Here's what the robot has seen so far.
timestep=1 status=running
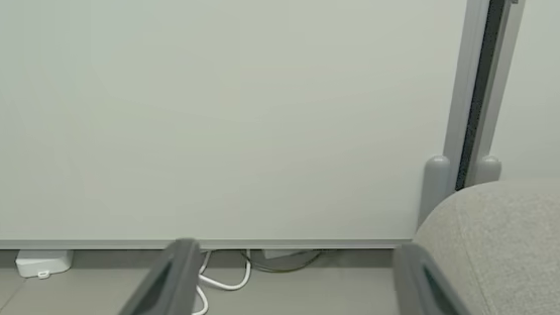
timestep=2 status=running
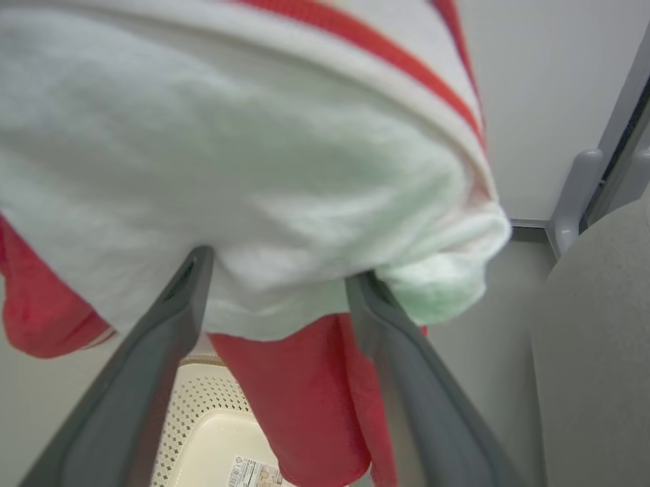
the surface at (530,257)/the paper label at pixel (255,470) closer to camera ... The paper label at pixel (255,470)
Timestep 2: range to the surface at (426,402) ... 64mm
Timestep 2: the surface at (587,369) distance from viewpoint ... 334mm
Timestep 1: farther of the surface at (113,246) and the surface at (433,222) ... The surface at (113,246)
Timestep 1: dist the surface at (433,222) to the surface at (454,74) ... 301mm
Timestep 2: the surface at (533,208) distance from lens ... 695mm
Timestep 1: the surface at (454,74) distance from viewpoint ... 712mm
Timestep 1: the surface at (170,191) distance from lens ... 822mm
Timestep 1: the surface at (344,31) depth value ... 697mm
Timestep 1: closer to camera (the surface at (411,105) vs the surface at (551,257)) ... The surface at (551,257)
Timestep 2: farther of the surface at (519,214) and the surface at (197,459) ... The surface at (519,214)
